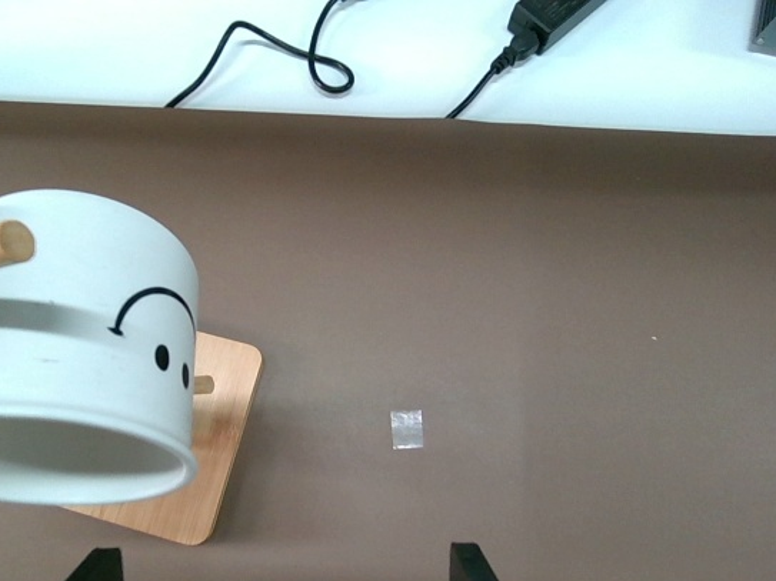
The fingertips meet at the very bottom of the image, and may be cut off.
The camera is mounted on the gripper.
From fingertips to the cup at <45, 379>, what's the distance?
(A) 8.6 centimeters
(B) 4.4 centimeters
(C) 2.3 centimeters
(A)
